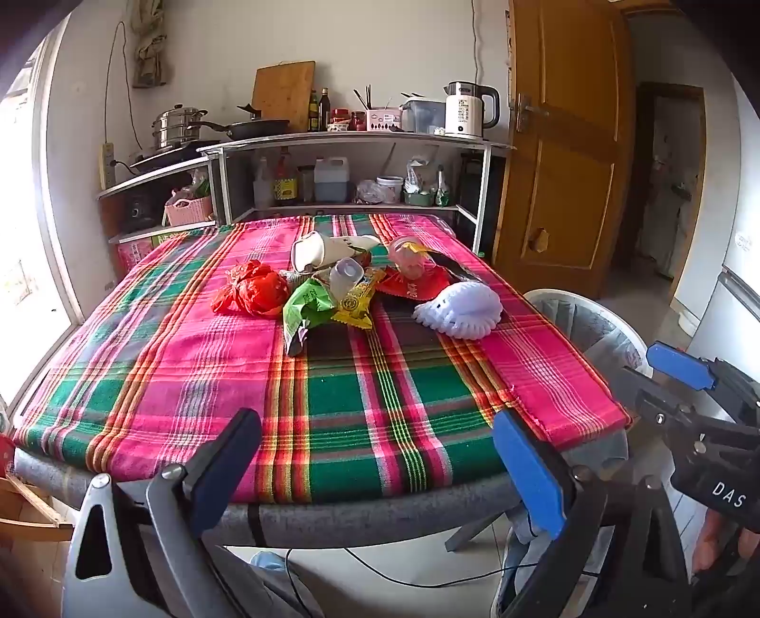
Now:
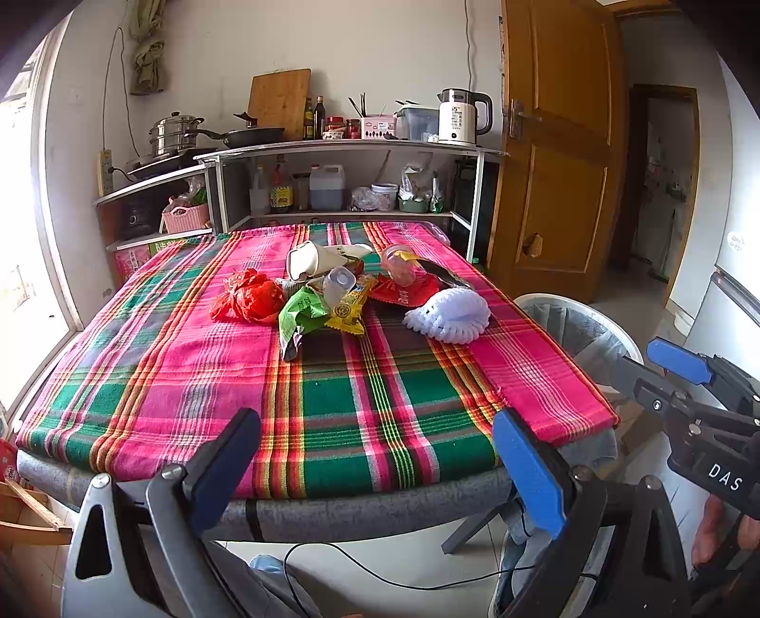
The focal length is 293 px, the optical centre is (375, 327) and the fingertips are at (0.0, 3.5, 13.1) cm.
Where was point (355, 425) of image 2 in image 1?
[363, 424]
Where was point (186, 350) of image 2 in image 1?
[187, 344]
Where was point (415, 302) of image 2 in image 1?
[424, 295]
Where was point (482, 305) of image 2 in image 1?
[495, 299]
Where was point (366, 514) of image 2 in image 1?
[374, 519]
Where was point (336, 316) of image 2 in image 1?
[343, 309]
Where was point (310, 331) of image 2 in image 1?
[316, 324]
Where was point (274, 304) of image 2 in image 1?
[278, 297]
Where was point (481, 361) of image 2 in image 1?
[493, 357]
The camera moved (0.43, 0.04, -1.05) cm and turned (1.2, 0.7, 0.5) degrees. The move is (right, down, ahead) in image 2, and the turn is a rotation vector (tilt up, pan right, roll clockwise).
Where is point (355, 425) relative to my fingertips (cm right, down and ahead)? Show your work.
In image 1: (363, 424)
Lens distortion: small
Corrected for the turn = (363, 424) rotated by (-1.2, -0.7, -0.5) degrees = (360, 431)
Disparity in y = 431 - 425 = 6 px, too small to triangulate
Estimated depth: about 18.8 cm
Right of the camera: about -1.4 cm
Down from the camera: about 6.6 cm
From the fingertips = (right, down, depth) - fingertips = (-1.4, 6.6, 18.8) - (0.0, 3.5, 13.1) = (-1.4, 3.1, 5.7) cm
Would closing now pinch that exact spot? no
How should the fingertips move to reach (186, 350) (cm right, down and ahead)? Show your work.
In image 1: (187, 344)
Lens distortion: too large to triangulate
Estimated depth: about 24.3 cm
Right of the camera: about -18.5 cm
Down from the camera: about 2.3 cm
From the fingertips = (right, down, depth) - fingertips = (-18.5, 2.3, 24.3) - (0.0, 3.5, 13.1) = (-18.5, -1.2, 11.2) cm
Would closing now pinch that exact spot? no
